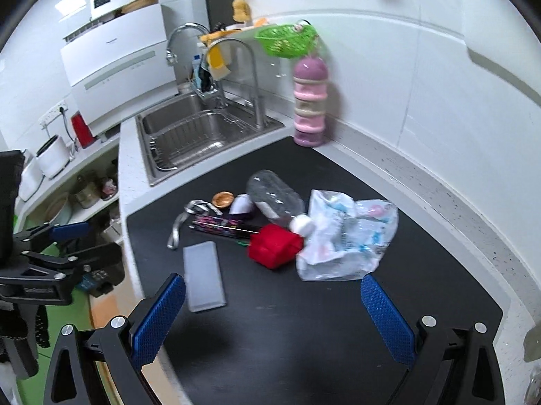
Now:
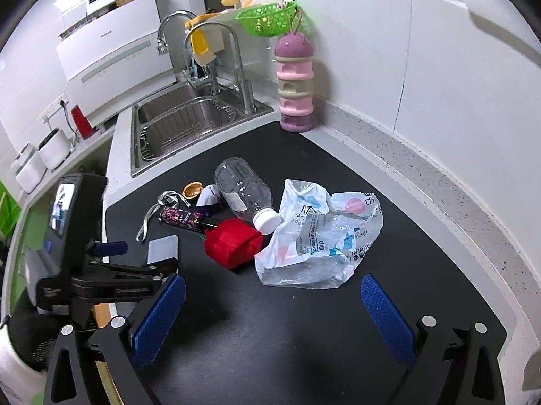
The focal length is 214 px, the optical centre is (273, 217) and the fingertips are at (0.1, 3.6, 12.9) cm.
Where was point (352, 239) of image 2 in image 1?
[380, 236]
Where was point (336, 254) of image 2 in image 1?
[365, 250]
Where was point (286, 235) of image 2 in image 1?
[324, 235]
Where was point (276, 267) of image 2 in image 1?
[318, 263]
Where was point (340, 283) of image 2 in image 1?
[367, 274]
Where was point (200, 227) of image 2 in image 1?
[238, 233]
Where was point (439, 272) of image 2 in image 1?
[440, 264]
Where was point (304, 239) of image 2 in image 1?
[335, 239]
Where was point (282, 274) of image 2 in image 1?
[320, 269]
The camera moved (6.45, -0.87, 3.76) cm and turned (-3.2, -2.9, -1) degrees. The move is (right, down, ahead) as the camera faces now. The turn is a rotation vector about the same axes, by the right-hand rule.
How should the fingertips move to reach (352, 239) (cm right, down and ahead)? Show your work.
In image 1: (380, 236)
Lens distortion: too large to triangulate
Depth by eye ≈ 19.0 cm
Right of the camera ≈ 7.4 cm
Down from the camera ≈ 2.1 cm
From the fingertips = (right, down, depth) - fingertips = (7.4, 2.1, 19.0) - (0.1, 3.6, 12.9) = (7.3, -1.5, 6.1) cm
Would closing now pinch that exact spot? no
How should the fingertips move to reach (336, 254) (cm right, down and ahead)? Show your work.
In image 1: (365, 250)
Lens distortion: too large to triangulate
Depth by eye ≈ 21.4 cm
Right of the camera ≈ 6.5 cm
Down from the camera ≈ 3.9 cm
From the fingertips = (right, down, depth) - fingertips = (6.5, 3.9, 21.4) - (0.1, 3.6, 12.9) = (6.4, 0.3, 8.5) cm
Would closing now pinch that exact spot? no
